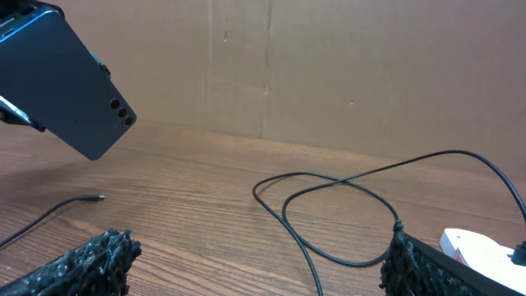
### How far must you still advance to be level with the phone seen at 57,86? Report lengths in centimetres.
16.7 cm.

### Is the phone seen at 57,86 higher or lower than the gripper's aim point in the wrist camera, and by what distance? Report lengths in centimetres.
Up: 2.1 cm.

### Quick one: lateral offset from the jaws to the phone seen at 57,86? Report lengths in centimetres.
Left: 18.5 cm.

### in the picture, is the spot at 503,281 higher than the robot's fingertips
No.

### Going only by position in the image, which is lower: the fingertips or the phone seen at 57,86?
The fingertips.

